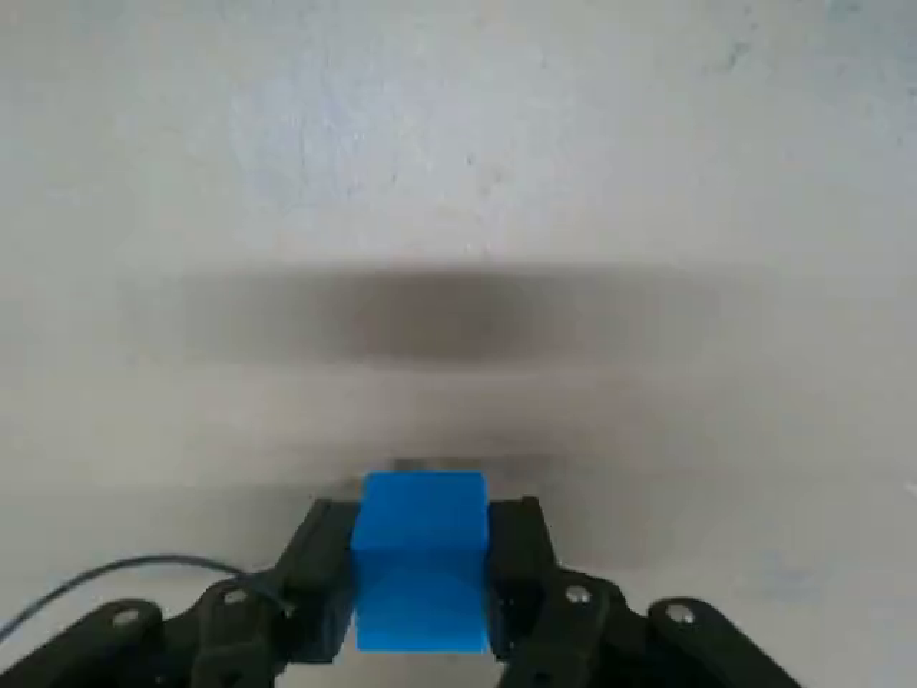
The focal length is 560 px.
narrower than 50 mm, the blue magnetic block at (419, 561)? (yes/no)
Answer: yes
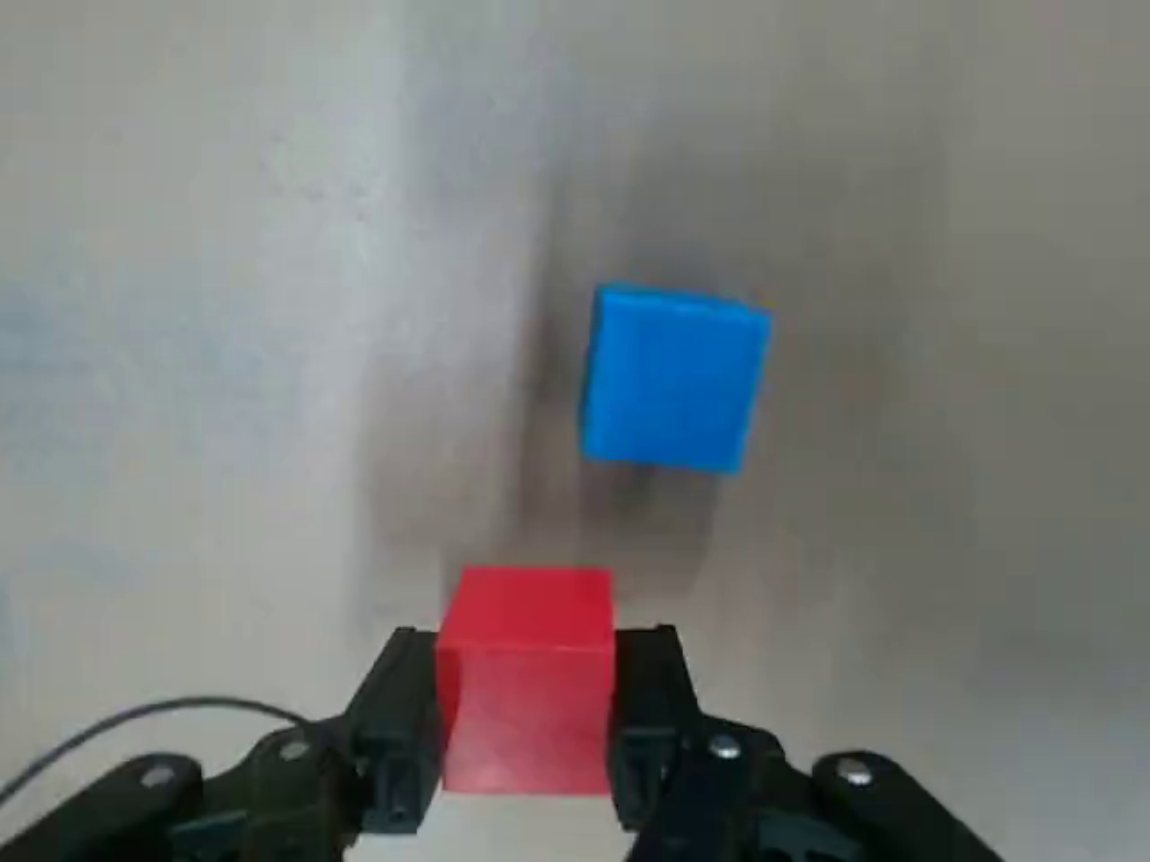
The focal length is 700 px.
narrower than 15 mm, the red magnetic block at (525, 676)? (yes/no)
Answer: no
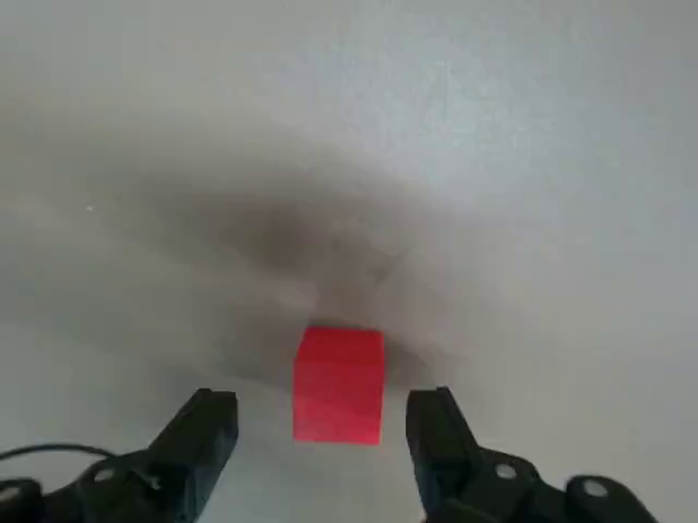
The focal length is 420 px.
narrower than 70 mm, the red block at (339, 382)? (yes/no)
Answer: yes
